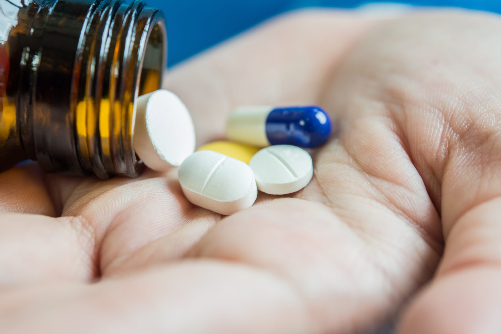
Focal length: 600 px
Query: How long is the blue and yellow capsule in actual size?
Result: Approximately 1.9 cm
Query: Find the true width of the white oval tablet at (162,130).
Result: Approximately 1.3 cm
Query: Determine the physical width of the blue and yellow capsule.
Result: Approximately 0.6 cm
